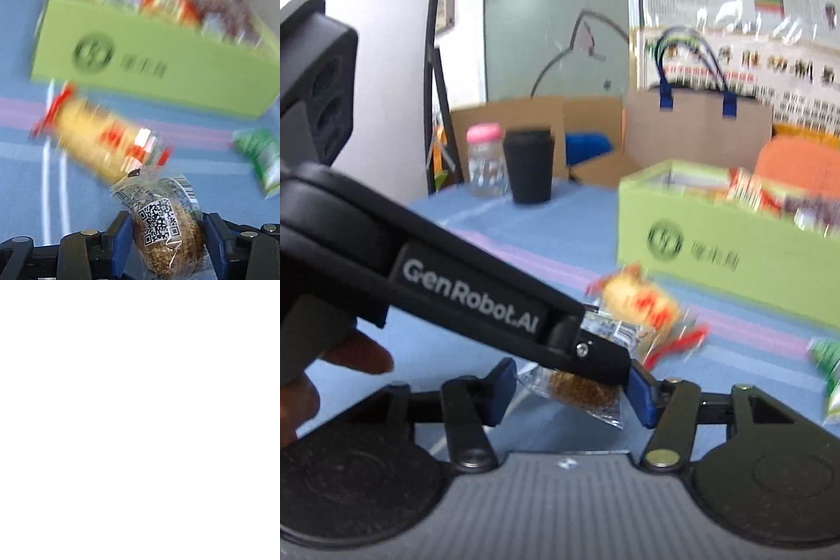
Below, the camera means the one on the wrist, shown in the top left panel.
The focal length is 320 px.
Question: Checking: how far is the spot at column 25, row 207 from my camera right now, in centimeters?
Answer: 19.7

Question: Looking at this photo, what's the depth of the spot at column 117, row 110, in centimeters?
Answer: 29.8

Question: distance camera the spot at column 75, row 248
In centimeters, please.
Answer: 8.9

